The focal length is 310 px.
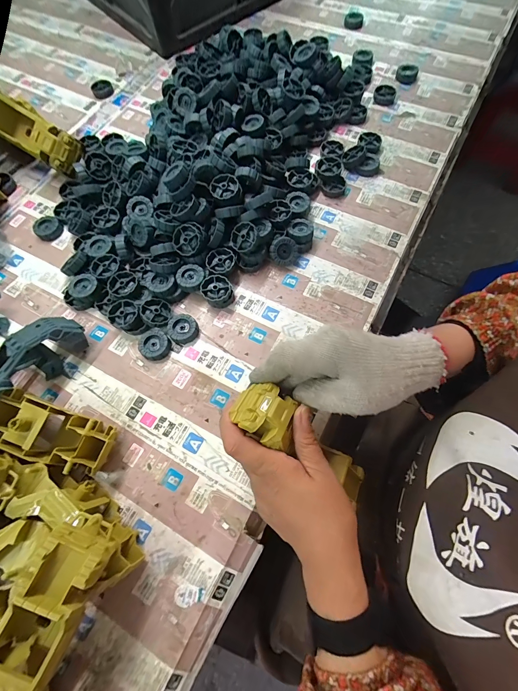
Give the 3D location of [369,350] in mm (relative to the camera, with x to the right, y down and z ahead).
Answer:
(94, 5, 257)

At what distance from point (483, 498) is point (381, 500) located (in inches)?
5.43

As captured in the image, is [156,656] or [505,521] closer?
[505,521]

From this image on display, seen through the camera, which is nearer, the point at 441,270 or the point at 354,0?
the point at 354,0

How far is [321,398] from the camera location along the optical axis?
0.885 ft

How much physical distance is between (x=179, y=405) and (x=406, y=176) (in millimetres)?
490

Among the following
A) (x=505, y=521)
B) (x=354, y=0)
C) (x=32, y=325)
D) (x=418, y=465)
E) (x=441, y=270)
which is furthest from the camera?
(x=441, y=270)

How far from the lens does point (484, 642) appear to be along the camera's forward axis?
0.570 feet

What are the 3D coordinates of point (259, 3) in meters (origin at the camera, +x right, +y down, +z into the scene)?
(0.002, -0.708, 0.651)

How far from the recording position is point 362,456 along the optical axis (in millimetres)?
398

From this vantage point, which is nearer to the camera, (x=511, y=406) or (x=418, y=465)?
(x=511, y=406)

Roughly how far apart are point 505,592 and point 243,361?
1.002 ft

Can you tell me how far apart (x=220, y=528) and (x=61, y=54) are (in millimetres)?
937

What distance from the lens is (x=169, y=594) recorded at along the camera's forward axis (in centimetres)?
31.0

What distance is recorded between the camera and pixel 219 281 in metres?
0.422

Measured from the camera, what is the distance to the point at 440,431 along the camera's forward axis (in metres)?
0.280

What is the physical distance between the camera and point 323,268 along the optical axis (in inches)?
17.34

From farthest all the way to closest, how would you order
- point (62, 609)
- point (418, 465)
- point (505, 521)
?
point (418, 465)
point (62, 609)
point (505, 521)

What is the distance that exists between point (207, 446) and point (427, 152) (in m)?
0.567

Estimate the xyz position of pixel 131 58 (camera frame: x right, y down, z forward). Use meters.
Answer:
(-0.256, -0.581, 0.645)

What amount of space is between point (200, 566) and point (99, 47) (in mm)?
964

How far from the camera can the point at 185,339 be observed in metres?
0.401

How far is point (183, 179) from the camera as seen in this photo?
422mm
